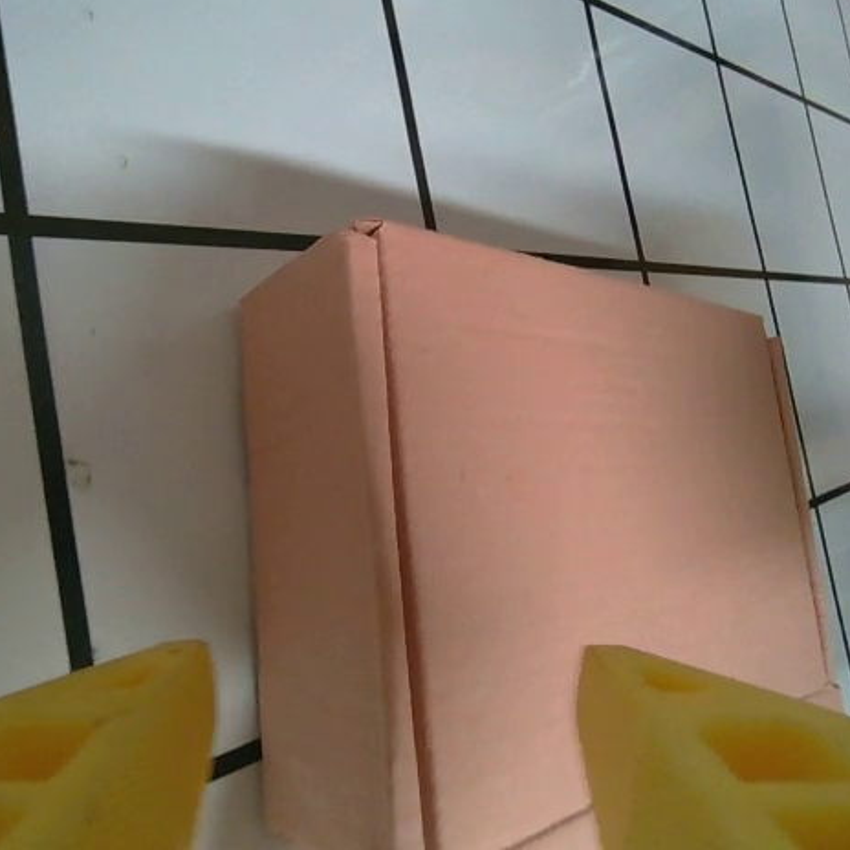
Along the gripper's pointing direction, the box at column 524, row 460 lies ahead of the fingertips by 4.6 cm.
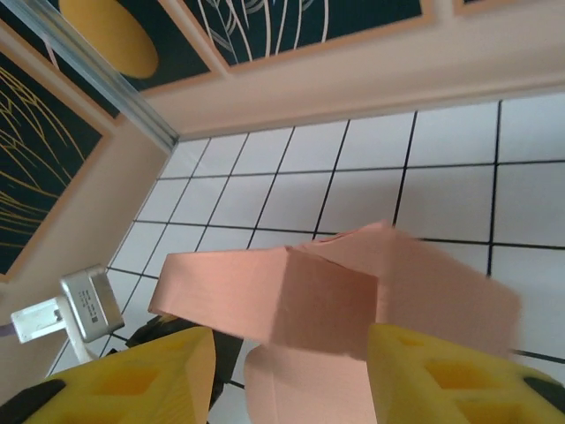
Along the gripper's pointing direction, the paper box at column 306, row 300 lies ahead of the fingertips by 3.7 cm.
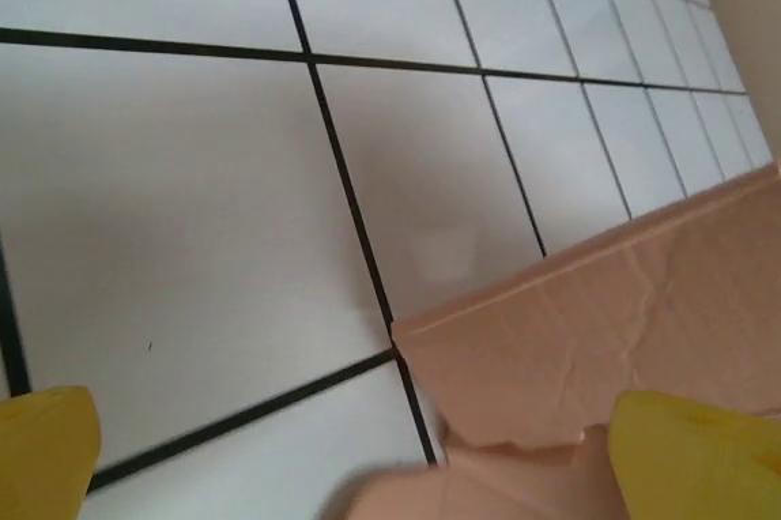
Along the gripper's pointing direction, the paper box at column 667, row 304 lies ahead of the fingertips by 2.1 cm.
